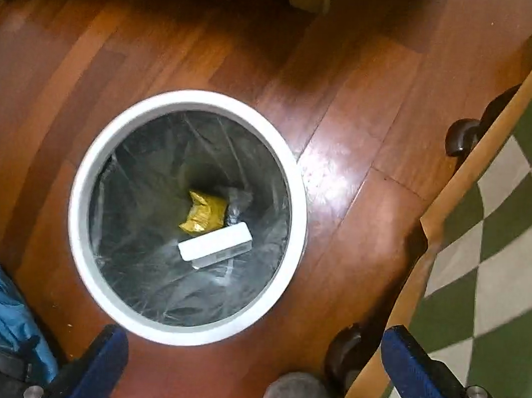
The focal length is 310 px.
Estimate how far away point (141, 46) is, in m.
0.602
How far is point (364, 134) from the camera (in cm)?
52.0
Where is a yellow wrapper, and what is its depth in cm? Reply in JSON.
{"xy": [207, 210], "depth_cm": 48.7}
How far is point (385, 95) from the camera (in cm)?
51.5
